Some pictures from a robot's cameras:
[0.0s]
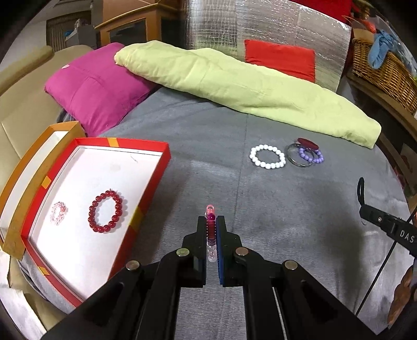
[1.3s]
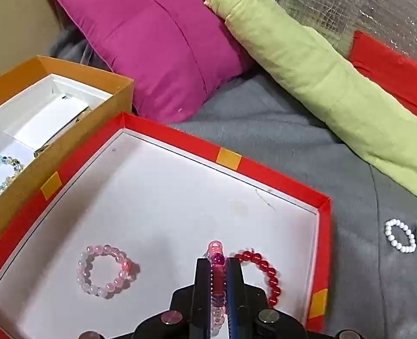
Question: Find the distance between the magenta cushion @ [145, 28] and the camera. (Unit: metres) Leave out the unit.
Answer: 0.334

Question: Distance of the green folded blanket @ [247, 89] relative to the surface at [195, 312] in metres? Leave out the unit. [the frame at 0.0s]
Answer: 0.431

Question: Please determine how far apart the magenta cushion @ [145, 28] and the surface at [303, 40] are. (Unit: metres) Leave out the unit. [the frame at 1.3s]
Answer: 0.251

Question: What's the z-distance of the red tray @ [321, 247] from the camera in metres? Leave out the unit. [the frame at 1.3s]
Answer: 0.233

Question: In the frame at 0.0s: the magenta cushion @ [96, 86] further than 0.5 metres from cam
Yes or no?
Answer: No.

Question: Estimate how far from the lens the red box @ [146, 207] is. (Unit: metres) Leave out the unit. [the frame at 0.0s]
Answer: 0.194

